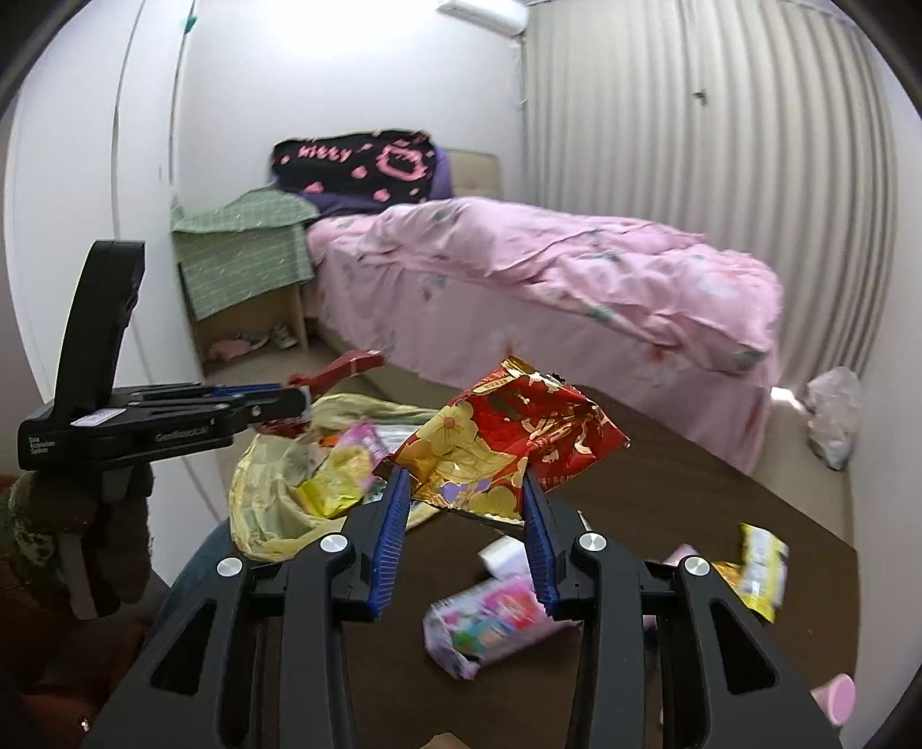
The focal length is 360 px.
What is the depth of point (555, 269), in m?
0.647
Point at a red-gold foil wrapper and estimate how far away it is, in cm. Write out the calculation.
Position in the image: (507, 438)
Opposite edges: (430, 504), (580, 392)
Apparent span = √((580 - 430)² + (504 - 392)²) = 187 px
Physical span ≈ 6.8 cm
Depth = focal length · physical span / apparent span = 360 · 6.8 / 187 = 13.1 cm
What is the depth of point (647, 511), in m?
0.310
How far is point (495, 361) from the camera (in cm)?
77.8
